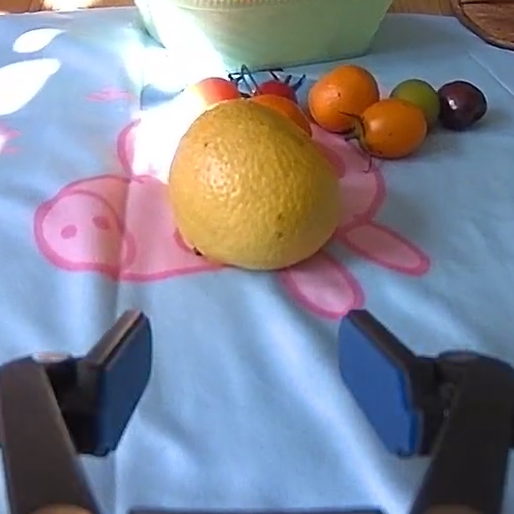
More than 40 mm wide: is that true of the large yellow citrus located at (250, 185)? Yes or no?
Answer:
Yes
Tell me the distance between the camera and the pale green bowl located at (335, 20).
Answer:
Around 424 mm
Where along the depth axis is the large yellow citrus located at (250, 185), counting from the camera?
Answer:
Around 224 mm
